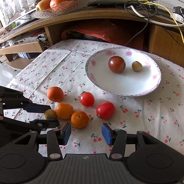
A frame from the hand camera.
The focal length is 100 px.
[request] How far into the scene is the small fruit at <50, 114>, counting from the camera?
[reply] Roughly 18.2 cm.
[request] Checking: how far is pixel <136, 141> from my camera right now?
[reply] Roughly 7.8 cm.
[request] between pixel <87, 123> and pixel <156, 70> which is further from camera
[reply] Pixel <156, 70>.
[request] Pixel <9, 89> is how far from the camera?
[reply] Roughly 15.1 cm.
